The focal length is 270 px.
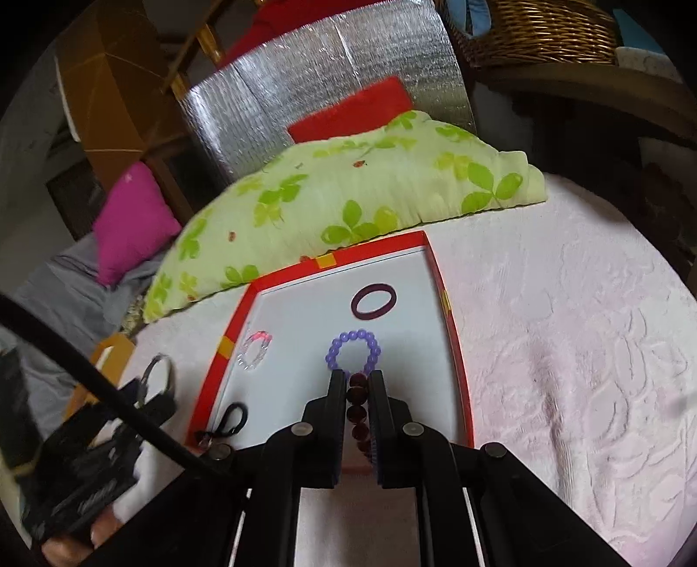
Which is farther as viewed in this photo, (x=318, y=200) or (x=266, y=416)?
(x=318, y=200)

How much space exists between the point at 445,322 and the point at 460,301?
0.125 ft

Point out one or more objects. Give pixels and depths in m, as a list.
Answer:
- beads (356, 410): 0.117 m

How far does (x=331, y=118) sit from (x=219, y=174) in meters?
0.533

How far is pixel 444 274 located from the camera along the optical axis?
302mm

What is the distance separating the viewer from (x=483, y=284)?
272 millimetres

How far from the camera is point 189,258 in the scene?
1.552 ft

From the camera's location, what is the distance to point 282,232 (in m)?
0.413

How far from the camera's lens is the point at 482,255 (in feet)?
0.993

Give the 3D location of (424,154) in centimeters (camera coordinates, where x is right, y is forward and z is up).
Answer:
(11.3, 36.0, 24.0)

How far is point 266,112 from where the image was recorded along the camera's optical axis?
0.739 meters

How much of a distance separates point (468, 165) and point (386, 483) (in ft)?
1.342

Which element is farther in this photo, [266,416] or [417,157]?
[417,157]

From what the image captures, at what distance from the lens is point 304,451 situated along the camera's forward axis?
7.5 centimetres

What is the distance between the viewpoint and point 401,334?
25.5 cm

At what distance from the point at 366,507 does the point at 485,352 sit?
0.163 metres

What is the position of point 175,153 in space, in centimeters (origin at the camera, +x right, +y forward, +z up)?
(-69.8, 74.8, 60.4)

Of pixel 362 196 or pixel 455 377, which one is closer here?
pixel 455 377
